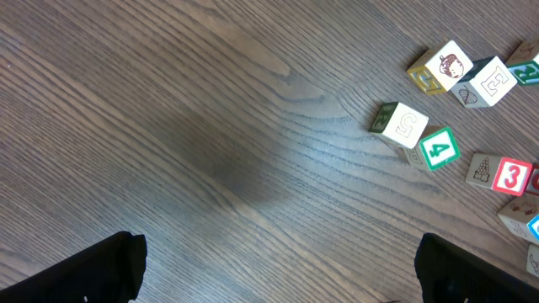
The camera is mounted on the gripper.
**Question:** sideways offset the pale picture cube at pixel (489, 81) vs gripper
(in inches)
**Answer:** right: 7.2 inches

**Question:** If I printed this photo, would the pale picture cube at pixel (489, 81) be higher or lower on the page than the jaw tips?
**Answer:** higher

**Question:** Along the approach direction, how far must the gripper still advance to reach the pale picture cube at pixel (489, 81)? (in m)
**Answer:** about 0.158 meters

